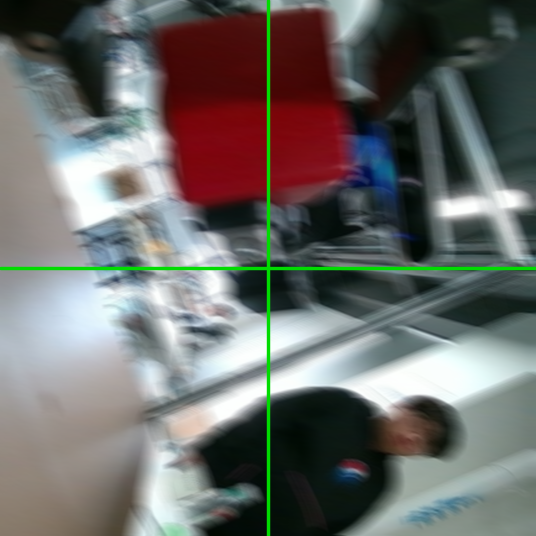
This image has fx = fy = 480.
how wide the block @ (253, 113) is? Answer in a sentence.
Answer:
My estimate is 52 millimeters.
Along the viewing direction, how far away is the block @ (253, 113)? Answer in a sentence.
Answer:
The depth is 135 millimeters.
